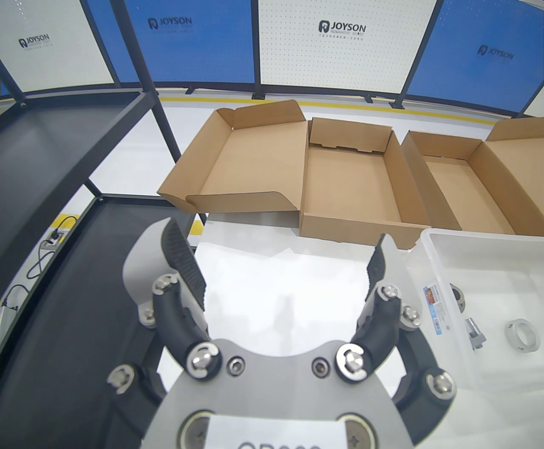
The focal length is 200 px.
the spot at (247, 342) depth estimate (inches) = 11
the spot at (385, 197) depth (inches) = 17
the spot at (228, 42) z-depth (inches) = 66
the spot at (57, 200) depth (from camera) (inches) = 10
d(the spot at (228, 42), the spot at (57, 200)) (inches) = 83
